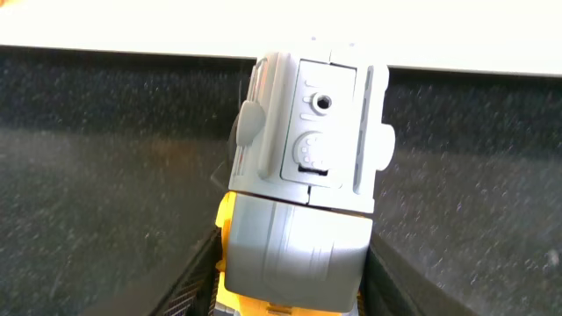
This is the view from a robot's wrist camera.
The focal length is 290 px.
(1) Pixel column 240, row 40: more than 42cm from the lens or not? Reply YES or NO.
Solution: NO
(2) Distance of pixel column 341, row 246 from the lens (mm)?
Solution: 81mm
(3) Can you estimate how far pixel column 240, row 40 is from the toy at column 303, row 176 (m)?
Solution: 0.129m
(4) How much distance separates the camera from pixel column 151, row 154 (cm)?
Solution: 25.5cm
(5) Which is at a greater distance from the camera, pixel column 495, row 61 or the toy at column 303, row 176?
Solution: pixel column 495, row 61
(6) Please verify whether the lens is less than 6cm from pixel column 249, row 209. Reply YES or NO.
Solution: NO
